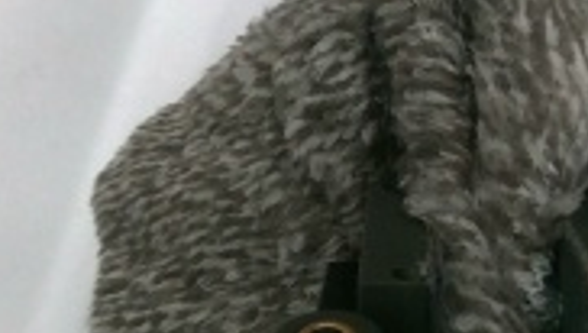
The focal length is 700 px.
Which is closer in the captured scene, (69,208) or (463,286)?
(463,286)

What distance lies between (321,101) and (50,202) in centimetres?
13.3

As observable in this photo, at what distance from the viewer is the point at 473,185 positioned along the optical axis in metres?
0.08

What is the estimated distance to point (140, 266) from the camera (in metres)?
0.10

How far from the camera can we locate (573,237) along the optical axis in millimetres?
77

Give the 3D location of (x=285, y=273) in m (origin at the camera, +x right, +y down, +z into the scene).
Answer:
(-0.001, 0.014, 0.096)

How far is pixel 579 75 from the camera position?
0.08 meters

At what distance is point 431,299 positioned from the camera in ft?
0.24

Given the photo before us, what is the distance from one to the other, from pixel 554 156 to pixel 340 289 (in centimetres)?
3.0

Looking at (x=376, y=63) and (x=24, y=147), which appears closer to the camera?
(x=376, y=63)

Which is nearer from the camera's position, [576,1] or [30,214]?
[576,1]

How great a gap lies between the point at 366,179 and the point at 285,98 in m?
0.02

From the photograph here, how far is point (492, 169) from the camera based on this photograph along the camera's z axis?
0.266 feet

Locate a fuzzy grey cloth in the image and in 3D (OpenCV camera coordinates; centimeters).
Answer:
(444, 114), at (1.9, -0.6, 8.6)

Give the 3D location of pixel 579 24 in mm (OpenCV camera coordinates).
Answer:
(36, -18, 84)

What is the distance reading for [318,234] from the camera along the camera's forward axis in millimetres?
95

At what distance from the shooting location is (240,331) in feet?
0.32

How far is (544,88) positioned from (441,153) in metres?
0.01
